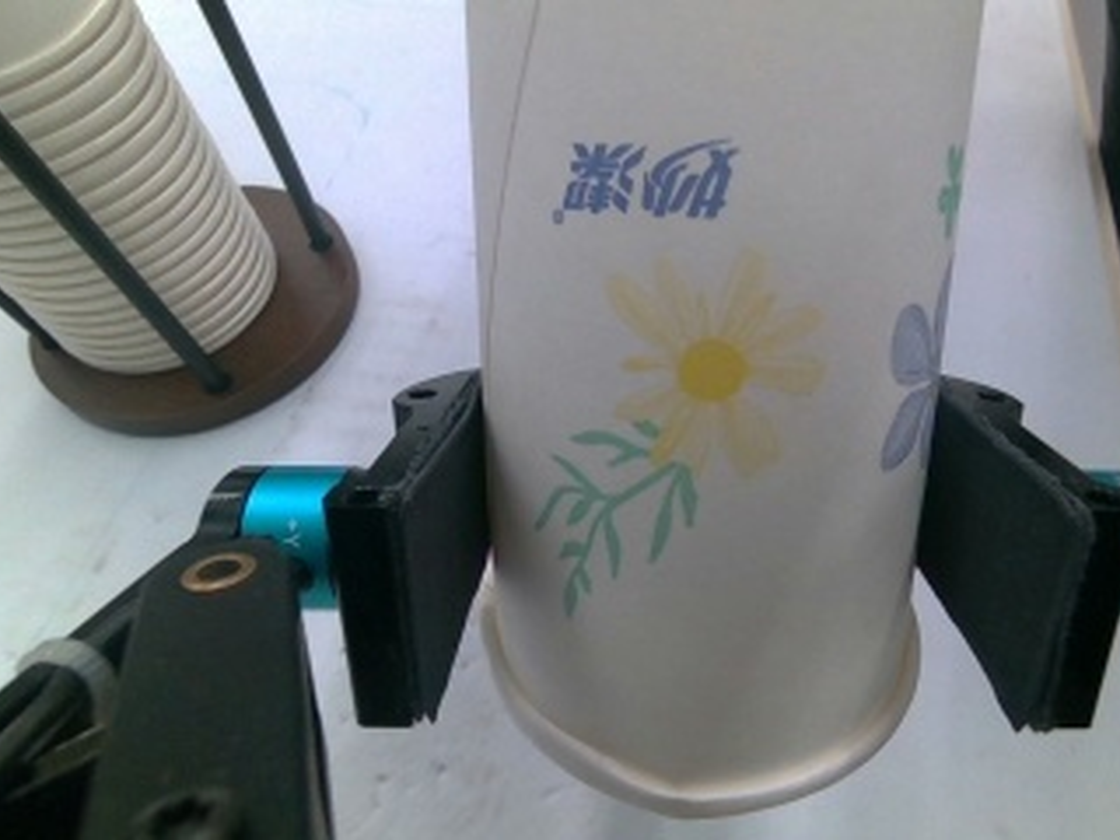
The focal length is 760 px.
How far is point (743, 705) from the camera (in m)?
0.09
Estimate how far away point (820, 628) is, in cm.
9.1
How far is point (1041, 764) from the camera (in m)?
0.18
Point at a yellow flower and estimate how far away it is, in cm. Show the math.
Location: (712, 383)
Opposite edges: (636, 371), (817, 359)
Apparent size = sqrt((817 - 636)^2 + (371 - 359)^2) = 181 px
True size: about 1.9 cm
Distance from the camera = focal length * true size / apparent size = 760 * 1.9 / 181 = 8.0 cm
